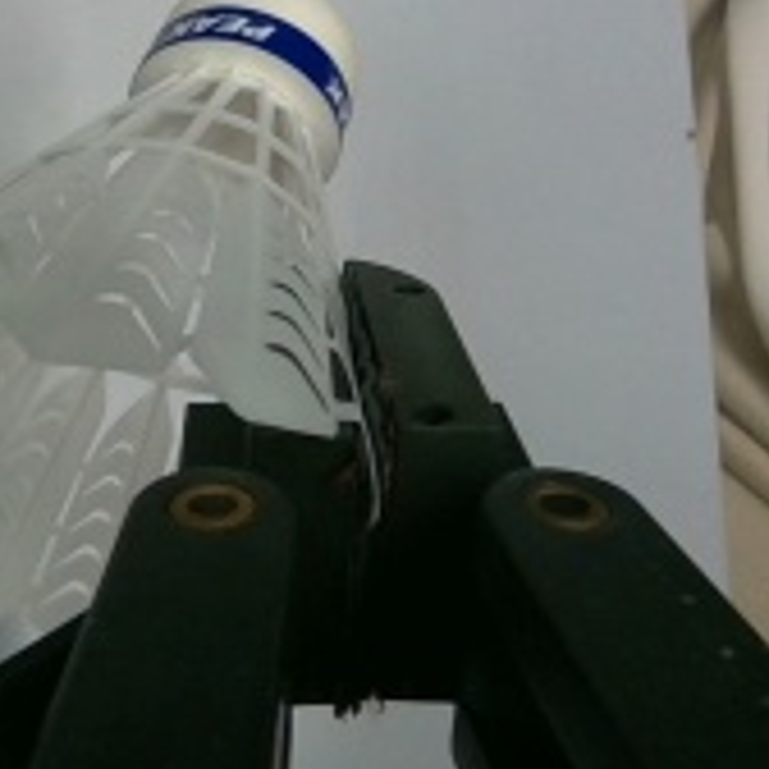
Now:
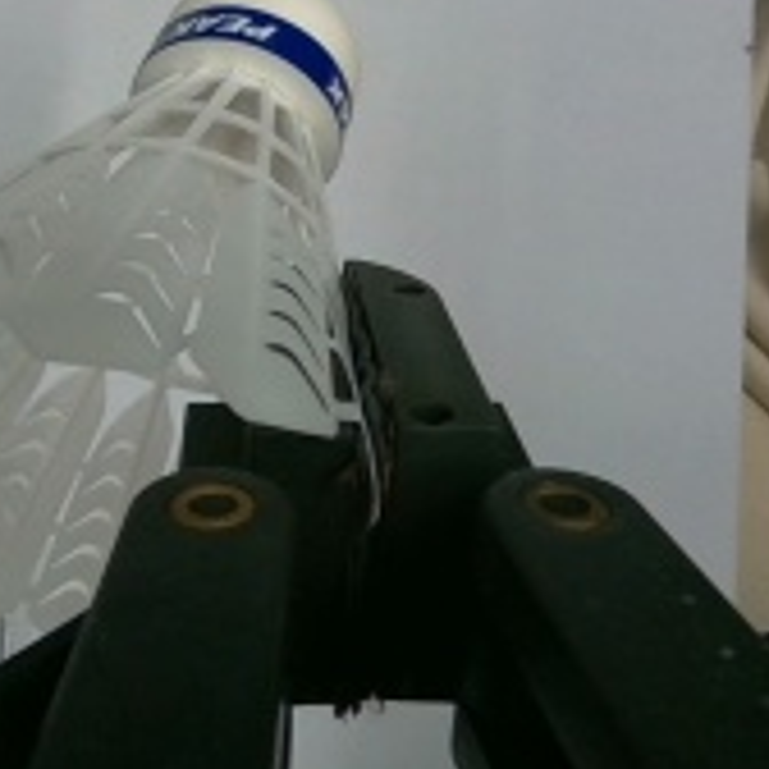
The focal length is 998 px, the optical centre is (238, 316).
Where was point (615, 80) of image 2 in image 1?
[551, 191]
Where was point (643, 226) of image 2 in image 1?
[599, 351]
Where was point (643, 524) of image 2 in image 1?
on the gripper
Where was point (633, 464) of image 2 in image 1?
hidden
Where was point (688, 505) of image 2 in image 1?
hidden
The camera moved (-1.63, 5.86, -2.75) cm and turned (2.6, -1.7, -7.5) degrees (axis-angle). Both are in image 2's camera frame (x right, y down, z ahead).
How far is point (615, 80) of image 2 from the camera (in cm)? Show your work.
Same point in image 1: (551, 191)
Lens distortion: small
Corrected for the turn = (551, 191) rotated by (-2.6, 1.7, 7.5) degrees = (593, 280)
Disparity in y = 280 - 80 = 200 px
Pixels from centre = 280 - 316 = -36 px
Depth = (focal length · move down - pixels from centre · move ahead) / disparity = (998 · 5.86 - (-36) · (-2.75)) / 200 = (5848.28 - 99) / 200 = 5749.28 / 200 = 28.7 cm
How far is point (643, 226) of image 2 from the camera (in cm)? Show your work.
Same point in image 1: (599, 351)
Lens distortion: small
Corrected for the turn = (599, 351) rotated by (-2.6, 1.7, 7.5) degrees = (623, 447)
Disparity in y = 447 - 226 = 221 px
Pixels from centre = 447 - 316 = 131 px
Depth = (focal length · move down - pixels from centre · move ahead) / disparity = (998 · 5.86 - 131 · (-2.75)) / 221 = (5848.28 - (-360.25)) / 221 = 6208.53 / 221 = 28.1 cm
